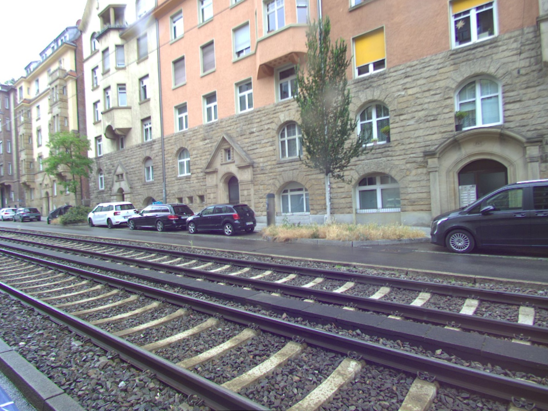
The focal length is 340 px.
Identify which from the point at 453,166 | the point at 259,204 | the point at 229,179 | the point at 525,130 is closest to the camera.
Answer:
the point at 525,130

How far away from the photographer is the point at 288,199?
63.8 feet

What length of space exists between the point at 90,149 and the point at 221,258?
30249 millimetres

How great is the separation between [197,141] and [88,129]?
1710 cm

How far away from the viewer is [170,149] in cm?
2512

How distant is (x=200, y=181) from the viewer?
23138mm

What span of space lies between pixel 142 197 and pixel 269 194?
43.6 feet

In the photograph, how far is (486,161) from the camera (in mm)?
13952

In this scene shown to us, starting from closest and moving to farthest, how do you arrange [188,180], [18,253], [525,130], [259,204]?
[18,253], [525,130], [259,204], [188,180]

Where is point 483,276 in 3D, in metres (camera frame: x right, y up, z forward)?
(5.45, -1.82, 9.37)

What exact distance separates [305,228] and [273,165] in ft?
18.9

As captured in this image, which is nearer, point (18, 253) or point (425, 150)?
point (18, 253)

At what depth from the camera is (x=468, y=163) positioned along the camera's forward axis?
1427cm

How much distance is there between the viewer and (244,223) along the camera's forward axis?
15409 millimetres

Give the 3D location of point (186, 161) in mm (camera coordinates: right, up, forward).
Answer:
(-6367, 3117, 24484)

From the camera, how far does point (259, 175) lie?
65.9ft

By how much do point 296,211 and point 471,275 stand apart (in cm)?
1066

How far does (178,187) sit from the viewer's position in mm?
24653

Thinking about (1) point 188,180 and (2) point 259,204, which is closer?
(2) point 259,204

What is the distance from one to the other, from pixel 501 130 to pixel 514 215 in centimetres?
532

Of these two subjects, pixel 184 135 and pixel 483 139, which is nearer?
pixel 483 139

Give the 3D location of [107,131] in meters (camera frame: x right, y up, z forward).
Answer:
(-14.81, 6.39, 29.33)

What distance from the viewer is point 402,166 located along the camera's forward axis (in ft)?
50.0
